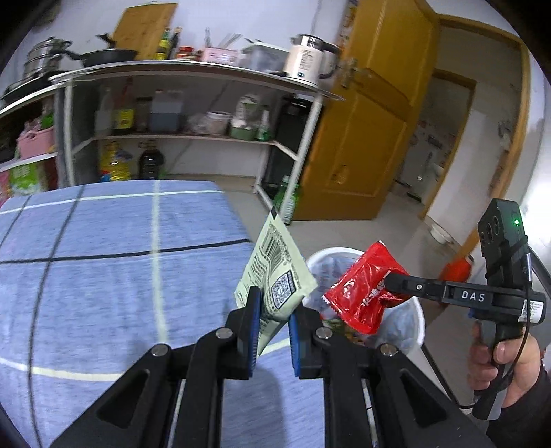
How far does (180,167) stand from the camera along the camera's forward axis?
3.701ft

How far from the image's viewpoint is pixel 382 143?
3.642 feet

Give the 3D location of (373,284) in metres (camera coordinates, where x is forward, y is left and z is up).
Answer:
(0.194, -0.103, -0.049)

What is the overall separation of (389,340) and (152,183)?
55.8 cm

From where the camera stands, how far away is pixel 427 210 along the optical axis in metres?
2.00

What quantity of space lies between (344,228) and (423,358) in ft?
3.05

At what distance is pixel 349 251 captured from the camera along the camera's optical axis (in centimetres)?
38.9

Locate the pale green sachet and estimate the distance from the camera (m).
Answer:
(276, 272), 0.104 m

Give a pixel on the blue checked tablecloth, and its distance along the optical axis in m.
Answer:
[103,269], 0.193 m

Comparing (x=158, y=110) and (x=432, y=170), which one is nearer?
(x=158, y=110)

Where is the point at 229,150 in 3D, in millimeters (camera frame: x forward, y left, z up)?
(1180, 258, 517)

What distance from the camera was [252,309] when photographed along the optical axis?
3.74 inches

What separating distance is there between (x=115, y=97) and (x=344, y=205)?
1.46 m

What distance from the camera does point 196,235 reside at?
11.39 inches

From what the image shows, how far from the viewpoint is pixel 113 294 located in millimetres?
174

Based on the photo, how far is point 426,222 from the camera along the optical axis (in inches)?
79.51

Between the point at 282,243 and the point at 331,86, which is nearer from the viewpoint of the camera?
the point at 282,243

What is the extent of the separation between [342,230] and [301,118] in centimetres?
73.4

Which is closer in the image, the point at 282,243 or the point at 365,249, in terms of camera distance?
the point at 282,243
